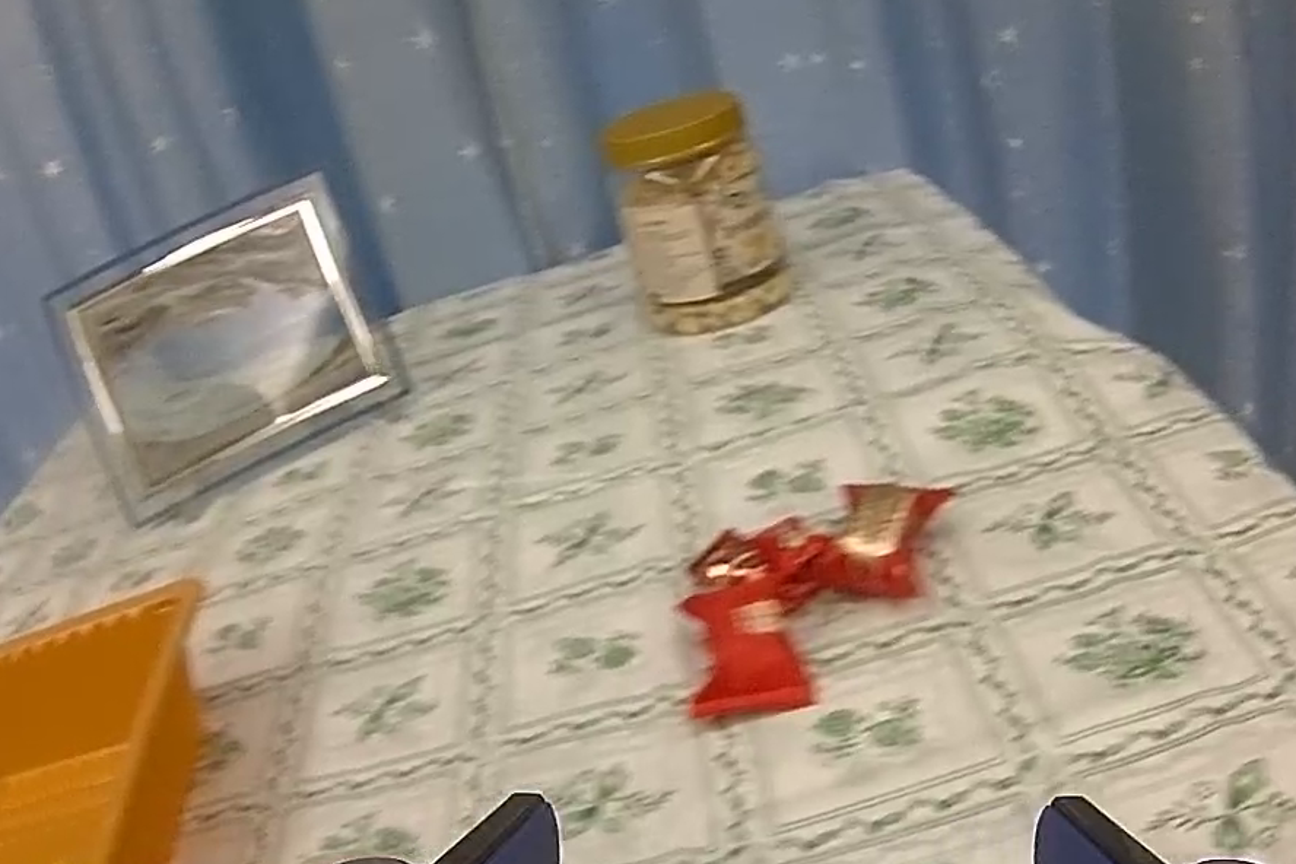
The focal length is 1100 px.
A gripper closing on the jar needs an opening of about 92 mm.
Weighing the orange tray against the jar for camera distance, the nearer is the orange tray.
